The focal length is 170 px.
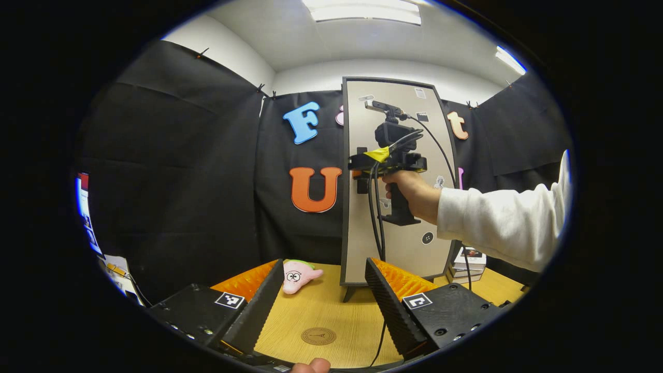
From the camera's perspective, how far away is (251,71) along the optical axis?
119.6 cm

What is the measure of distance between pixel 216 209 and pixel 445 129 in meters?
1.11

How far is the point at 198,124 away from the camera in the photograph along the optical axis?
604 millimetres

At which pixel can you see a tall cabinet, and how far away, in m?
[401, 243], 0.440 m

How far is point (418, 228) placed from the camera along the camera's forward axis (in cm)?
43.4

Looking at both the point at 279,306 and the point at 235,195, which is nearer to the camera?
the point at 279,306

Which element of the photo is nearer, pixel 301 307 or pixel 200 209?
pixel 301 307

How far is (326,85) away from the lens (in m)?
1.39

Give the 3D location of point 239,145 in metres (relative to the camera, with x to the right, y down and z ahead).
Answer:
(-0.553, -0.292, 0.876)

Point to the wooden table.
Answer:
(352, 321)

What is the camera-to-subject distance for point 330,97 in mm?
1041

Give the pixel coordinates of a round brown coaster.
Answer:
(318,336)

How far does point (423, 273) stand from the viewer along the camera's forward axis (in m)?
0.41

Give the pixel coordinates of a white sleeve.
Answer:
(497,223)

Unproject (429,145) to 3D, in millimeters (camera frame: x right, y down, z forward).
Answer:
(319, -153, 445)

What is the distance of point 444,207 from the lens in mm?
205

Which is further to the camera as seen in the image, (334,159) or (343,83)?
(334,159)

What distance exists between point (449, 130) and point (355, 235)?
1.675 ft

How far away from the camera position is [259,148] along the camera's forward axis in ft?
3.29

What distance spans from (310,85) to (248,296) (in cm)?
187.8

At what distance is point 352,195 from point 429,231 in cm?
27.4

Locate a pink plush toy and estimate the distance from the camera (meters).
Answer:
(298, 274), 0.573 meters
